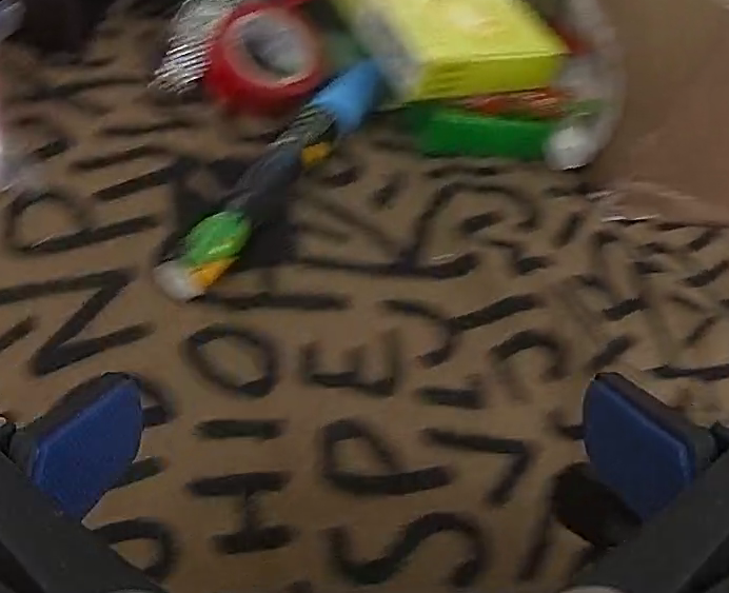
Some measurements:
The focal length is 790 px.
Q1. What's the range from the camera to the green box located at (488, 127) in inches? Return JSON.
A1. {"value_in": 12.4}

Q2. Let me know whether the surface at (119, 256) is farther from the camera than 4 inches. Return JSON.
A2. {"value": true}

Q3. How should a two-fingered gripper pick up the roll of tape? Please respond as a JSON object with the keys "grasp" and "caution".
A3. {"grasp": "Close the fingers on opposite sides of the outer rim, or pinch the wall of the ring with one finger inside the hole.", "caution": "Avoid disturbing the items lying close to it."}

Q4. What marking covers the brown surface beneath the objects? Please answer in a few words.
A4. Large black capital letters

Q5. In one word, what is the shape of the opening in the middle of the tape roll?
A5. Round

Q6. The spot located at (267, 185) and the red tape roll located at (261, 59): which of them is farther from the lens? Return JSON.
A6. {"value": "red tape roll"}

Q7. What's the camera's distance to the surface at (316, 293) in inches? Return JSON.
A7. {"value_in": 10.1}

